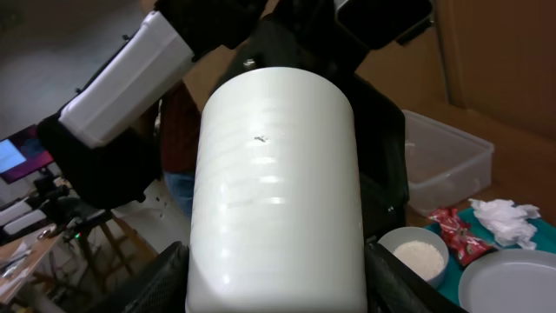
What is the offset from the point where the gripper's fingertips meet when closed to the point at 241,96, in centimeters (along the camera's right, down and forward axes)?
(-1.1, -5.5, 0.2)

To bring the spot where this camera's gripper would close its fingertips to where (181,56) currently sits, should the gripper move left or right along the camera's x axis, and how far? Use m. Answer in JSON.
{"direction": "left", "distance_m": 0.087}

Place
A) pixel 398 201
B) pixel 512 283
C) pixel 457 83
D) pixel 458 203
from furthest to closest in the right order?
pixel 457 83, pixel 458 203, pixel 512 283, pixel 398 201

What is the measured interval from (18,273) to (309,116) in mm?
1701

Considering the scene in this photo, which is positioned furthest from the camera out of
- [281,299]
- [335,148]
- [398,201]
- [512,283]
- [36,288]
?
[36,288]

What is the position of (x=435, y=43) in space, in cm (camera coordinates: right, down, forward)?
(54.0, -37.7, 94.2)

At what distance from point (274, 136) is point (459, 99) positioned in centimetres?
105.8

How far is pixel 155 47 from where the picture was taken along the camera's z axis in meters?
0.26

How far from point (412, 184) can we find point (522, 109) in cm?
40.3

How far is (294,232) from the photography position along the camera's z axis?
0.08 m

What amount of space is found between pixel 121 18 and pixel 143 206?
335.4cm

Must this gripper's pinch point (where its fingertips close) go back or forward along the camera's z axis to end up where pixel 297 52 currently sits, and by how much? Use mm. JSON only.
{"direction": "forward", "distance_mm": 50}

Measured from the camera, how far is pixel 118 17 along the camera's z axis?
9.735 ft

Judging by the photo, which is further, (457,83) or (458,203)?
(457,83)

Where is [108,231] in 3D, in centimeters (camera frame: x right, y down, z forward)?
(-120.5, 55.1, 201.2)

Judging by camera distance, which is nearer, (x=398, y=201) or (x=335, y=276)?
(x=335, y=276)

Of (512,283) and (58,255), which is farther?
(58,255)

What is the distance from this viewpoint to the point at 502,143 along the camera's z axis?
2.236ft

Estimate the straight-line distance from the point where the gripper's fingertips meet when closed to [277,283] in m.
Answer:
0.02

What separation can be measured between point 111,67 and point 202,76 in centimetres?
50.2

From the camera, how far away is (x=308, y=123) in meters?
0.09

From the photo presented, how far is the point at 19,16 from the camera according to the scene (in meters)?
2.83

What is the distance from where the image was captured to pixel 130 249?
2.09 meters

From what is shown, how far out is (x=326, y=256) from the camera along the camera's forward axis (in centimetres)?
7.7

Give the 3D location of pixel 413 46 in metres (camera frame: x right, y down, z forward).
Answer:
(0.462, -0.362, 0.934)

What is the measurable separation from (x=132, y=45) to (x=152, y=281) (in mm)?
251

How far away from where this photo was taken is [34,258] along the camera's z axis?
130.3 cm
